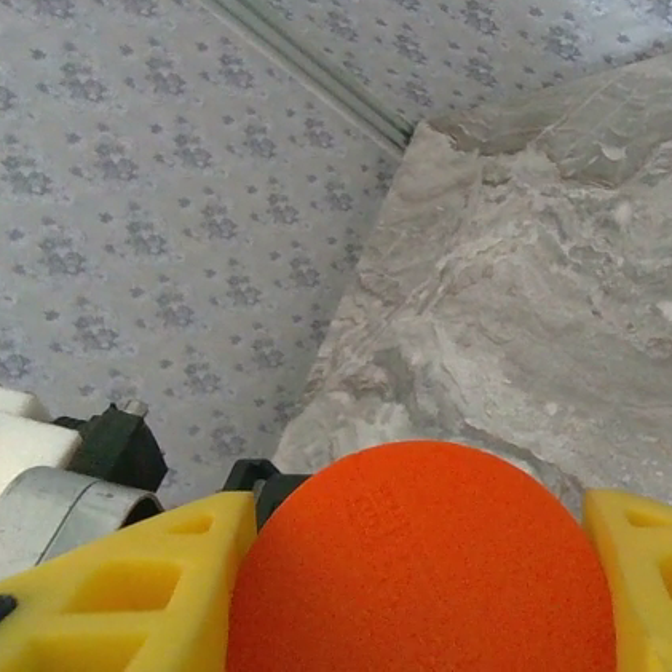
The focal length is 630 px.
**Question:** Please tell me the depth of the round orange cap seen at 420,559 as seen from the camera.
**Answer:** Close to 8 cm.

